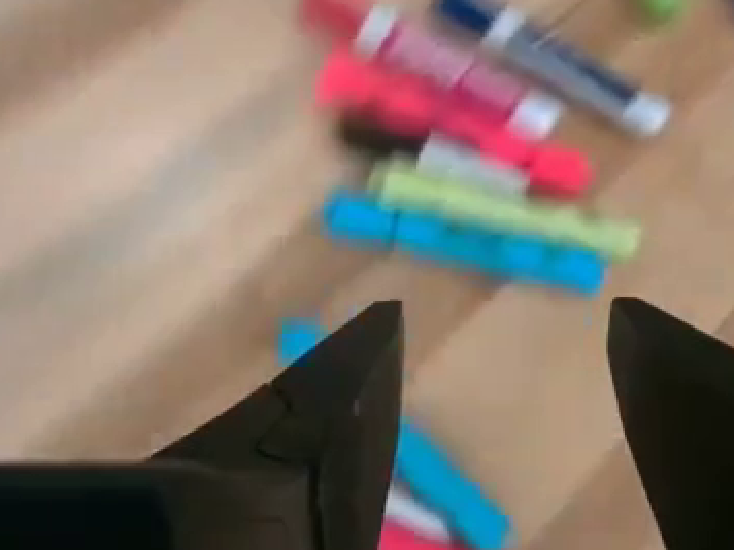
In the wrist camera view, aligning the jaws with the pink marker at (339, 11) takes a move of 5.8 centimetres left and 4.1 centimetres up.
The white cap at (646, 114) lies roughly 22.9 centimetres from the fingertips.
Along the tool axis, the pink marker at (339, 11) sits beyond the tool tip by 19.3 centimetres.
